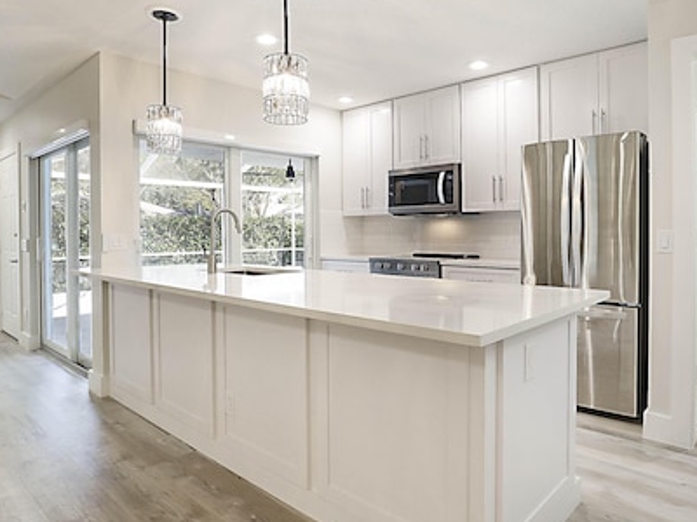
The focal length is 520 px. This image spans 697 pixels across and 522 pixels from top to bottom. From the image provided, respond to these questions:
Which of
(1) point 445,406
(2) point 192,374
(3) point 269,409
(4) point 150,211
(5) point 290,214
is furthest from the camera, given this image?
(5) point 290,214

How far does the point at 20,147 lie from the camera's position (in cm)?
553

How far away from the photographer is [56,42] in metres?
3.66

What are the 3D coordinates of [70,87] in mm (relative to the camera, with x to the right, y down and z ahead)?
(-2225, -1414, 4351)

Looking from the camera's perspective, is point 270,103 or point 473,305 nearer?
point 473,305

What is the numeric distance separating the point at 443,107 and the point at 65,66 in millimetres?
3105

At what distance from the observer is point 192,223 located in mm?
4643

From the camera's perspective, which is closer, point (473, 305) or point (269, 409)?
point (473, 305)

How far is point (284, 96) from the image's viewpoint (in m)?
2.29

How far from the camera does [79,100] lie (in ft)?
13.8

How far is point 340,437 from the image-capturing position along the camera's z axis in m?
1.95

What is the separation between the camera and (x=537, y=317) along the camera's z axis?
1.53 meters

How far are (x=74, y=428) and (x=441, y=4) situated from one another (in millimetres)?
3226

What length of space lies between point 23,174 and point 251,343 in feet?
14.3

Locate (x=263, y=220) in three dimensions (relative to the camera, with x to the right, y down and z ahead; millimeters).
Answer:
(-804, -412, 5147)

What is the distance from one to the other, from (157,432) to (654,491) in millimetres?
2544

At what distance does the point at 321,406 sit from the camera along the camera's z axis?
201cm

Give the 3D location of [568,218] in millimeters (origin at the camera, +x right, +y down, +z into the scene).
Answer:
(1409, -274, 3164)

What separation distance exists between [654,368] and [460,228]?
2.48 m

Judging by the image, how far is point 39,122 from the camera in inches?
196

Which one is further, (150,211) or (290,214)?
(290,214)

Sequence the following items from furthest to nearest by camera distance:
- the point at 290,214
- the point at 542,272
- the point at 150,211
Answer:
the point at 290,214, the point at 150,211, the point at 542,272

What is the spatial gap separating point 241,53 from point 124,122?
100cm
